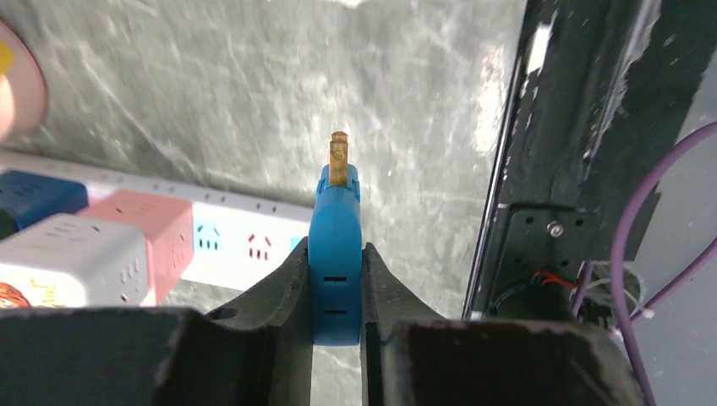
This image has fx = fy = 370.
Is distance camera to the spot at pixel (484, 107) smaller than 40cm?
yes

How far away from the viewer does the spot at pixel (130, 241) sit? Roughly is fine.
The depth is 21cm.

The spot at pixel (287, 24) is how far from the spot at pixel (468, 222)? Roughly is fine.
About 21cm apart.

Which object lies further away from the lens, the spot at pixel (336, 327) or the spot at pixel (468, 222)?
The farther one is the spot at pixel (468, 222).

